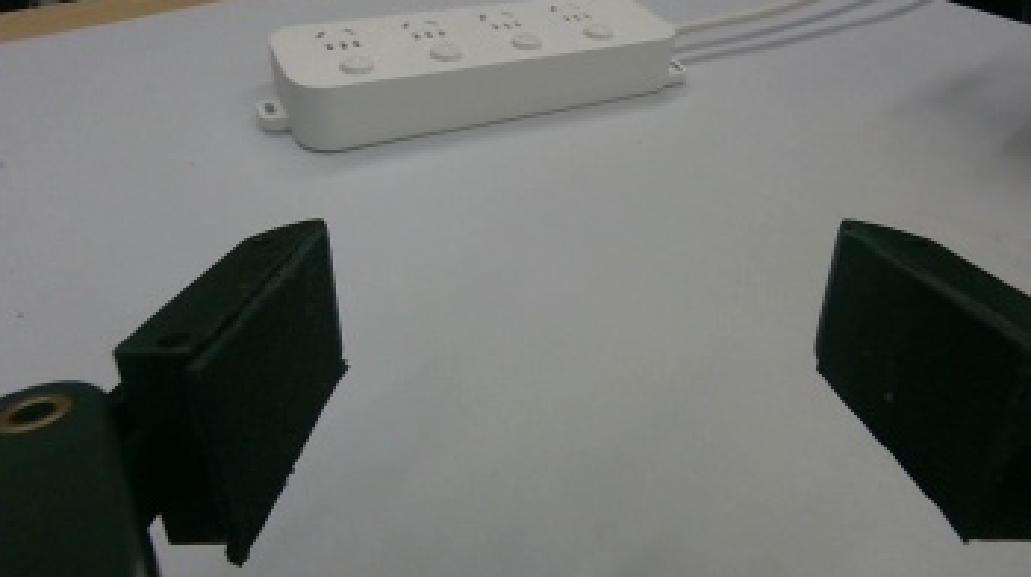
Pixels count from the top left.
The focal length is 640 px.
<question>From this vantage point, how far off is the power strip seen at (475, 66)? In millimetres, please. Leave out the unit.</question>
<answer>292</answer>
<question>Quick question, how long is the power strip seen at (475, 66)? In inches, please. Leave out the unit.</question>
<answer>7.9</answer>
